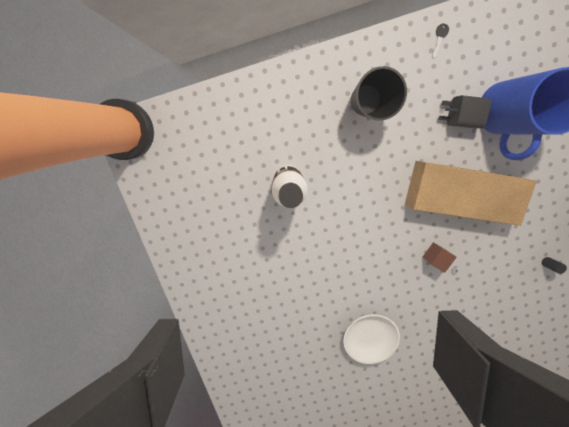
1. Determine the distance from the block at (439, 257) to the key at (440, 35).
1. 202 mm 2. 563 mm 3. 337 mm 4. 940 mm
3. 337 mm
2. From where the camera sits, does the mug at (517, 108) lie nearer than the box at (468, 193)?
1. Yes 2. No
1. Yes
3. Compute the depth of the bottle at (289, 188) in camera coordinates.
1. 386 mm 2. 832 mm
1. 386 mm
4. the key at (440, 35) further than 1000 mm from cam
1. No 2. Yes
1. No
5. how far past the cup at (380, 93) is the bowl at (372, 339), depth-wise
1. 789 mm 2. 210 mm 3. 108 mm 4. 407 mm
3. 108 mm
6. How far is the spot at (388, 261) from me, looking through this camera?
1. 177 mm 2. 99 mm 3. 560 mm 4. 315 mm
3. 560 mm
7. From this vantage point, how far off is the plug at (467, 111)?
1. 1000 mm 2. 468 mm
2. 468 mm
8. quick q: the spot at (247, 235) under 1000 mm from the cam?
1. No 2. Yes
2. Yes
